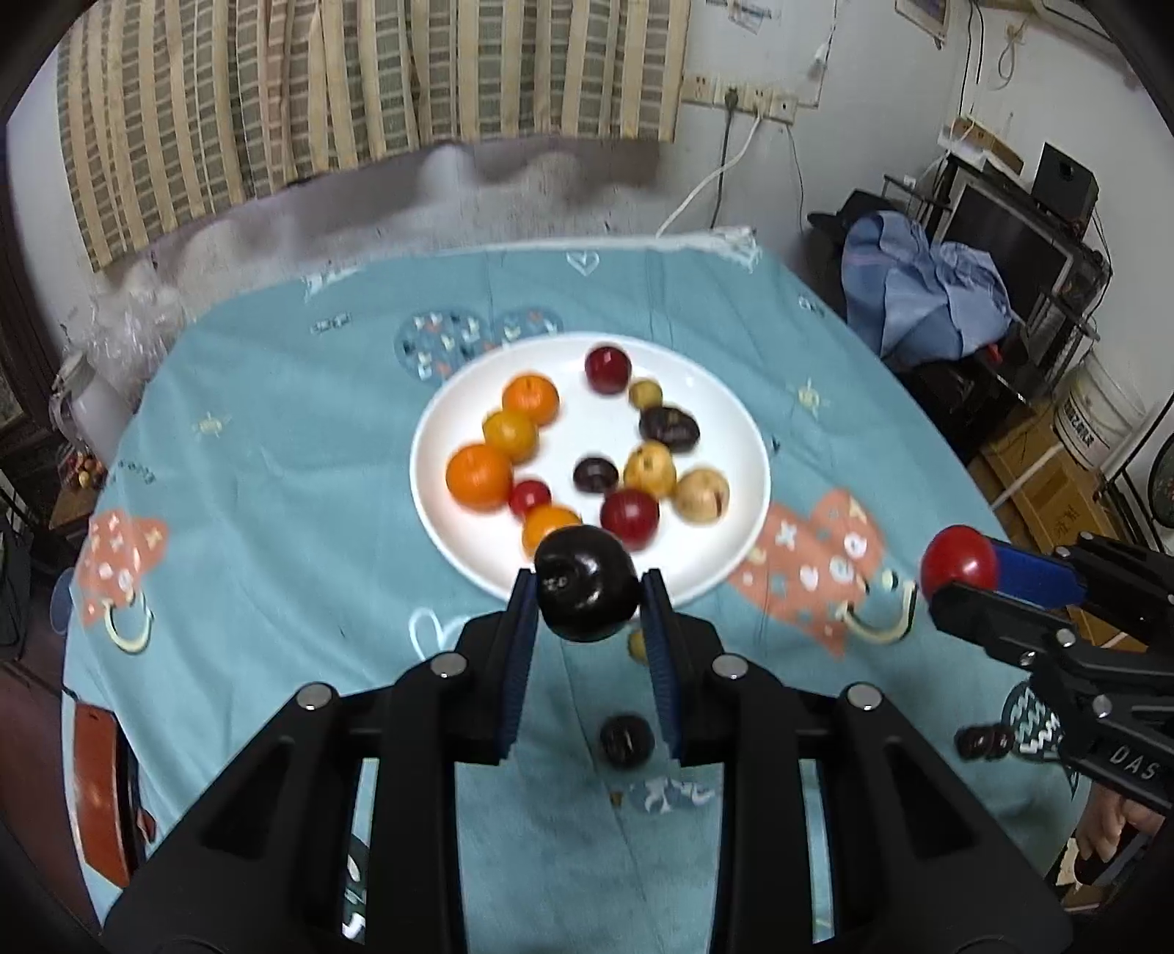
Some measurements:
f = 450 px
Is a finger opening of 0.07 m wide enough for the dark fruit at pixel (609, 369)? Return a boolean.
True
Vertically in the image, from the dark fruit at pixel (609, 369) to the white plate at pixel (483, 544): up or down?
Down.
As the camera sees it, how much left or right, up or down, and forward or back does the small red fruit at pixel (527, 494) need to travel to get to the white plate at pixel (483, 544)? In meters, please.
Left by 0.029 m, down by 0.032 m, back by 0.004 m.
